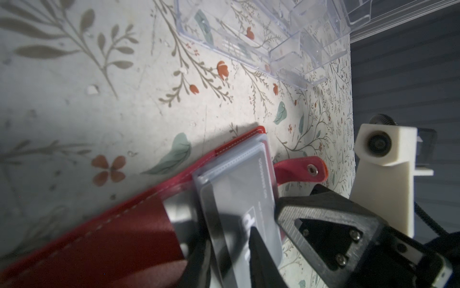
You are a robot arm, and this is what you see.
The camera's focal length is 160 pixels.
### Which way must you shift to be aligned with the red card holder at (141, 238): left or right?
left

